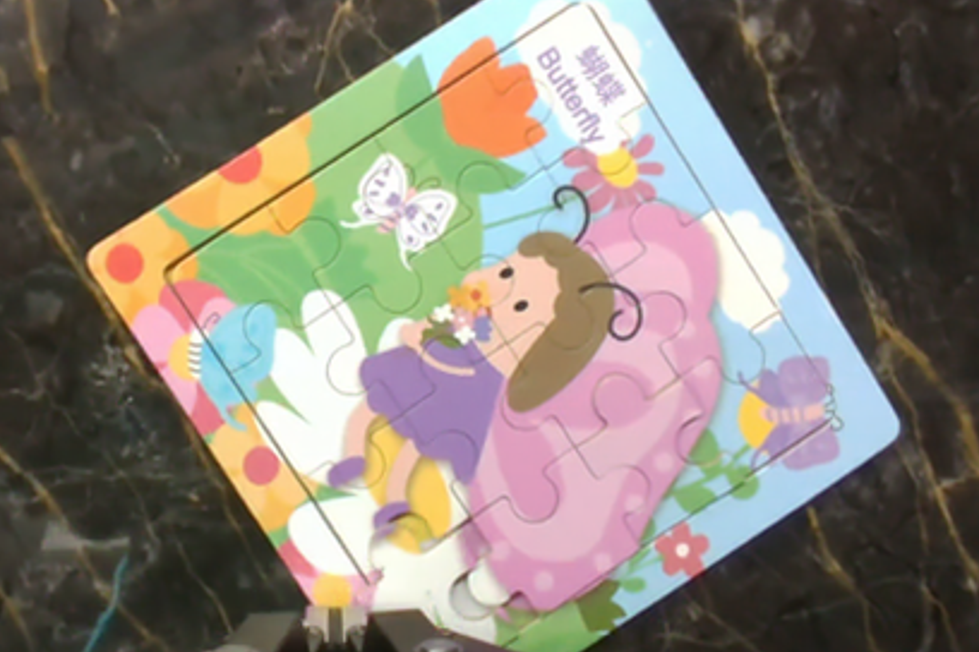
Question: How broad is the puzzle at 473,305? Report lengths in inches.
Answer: around 5.8 in

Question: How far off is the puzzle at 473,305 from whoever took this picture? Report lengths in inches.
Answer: around 10.3 in

